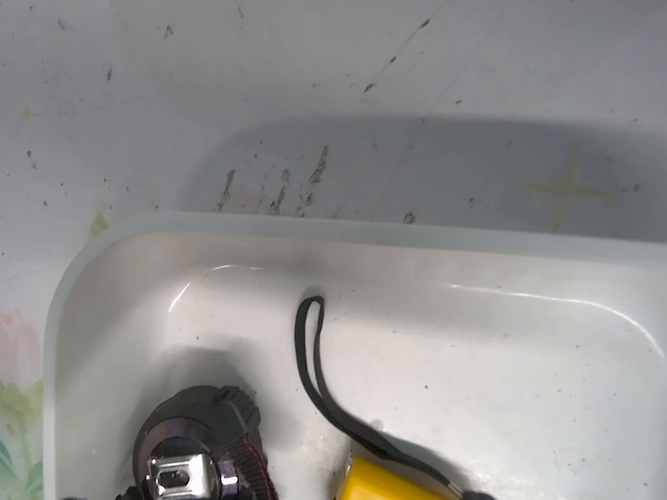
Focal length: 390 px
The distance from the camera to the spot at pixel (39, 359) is 19 centimetres.
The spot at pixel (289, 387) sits 18 centimetres from the camera.
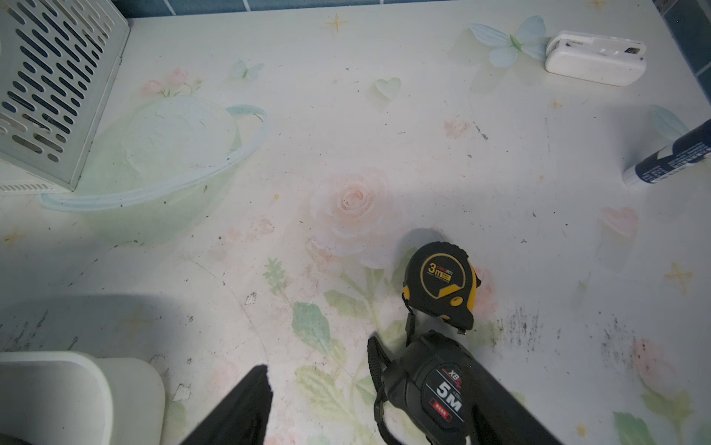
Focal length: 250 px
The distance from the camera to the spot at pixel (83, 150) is 31 centimetres.
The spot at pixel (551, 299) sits 24 centimetres from the camera.
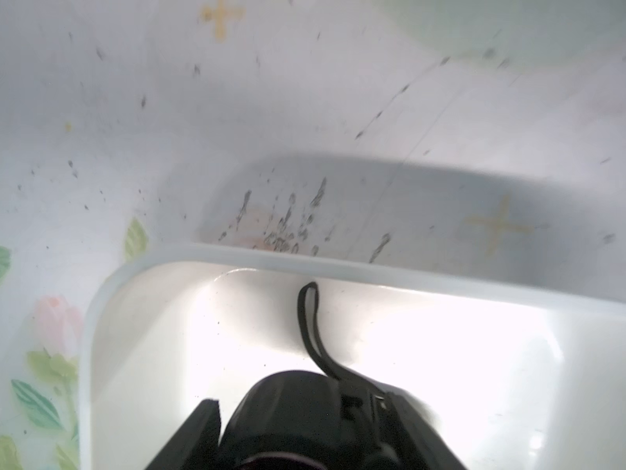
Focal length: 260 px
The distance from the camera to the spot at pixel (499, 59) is 14 centimetres.
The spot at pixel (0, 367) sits 17 centimetres from the camera.
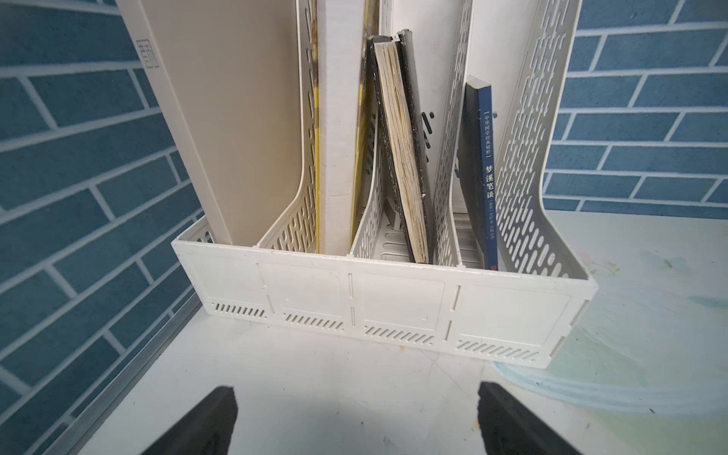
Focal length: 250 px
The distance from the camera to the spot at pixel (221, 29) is 19 centimetres.
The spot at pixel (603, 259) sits 32 centimetres from the camera.
